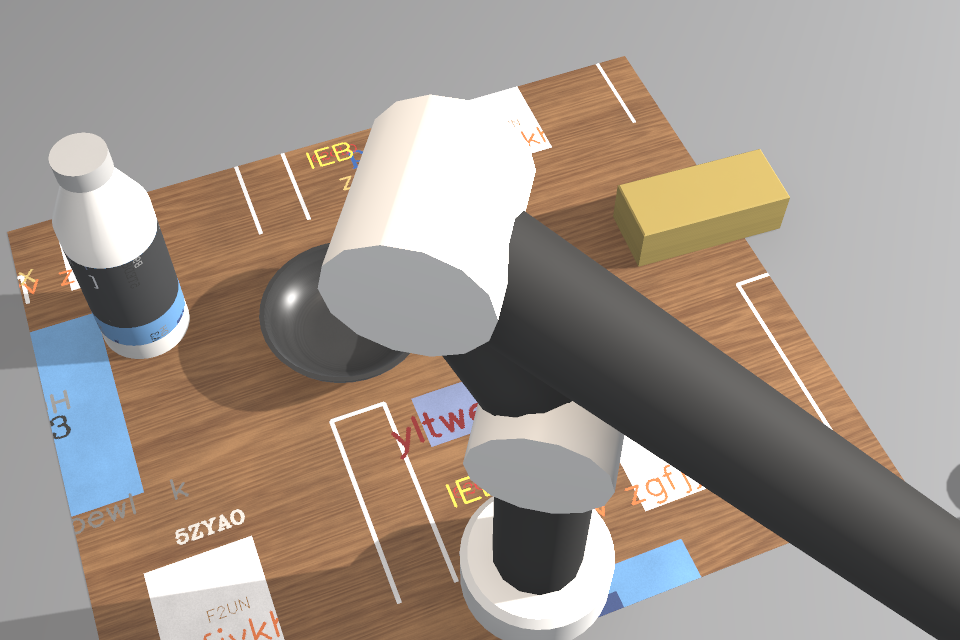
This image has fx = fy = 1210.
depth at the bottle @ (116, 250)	650 millimetres
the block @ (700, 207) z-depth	761 millimetres
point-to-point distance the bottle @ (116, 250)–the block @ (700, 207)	354 millimetres
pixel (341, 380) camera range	698 millimetres
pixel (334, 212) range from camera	800 millimetres
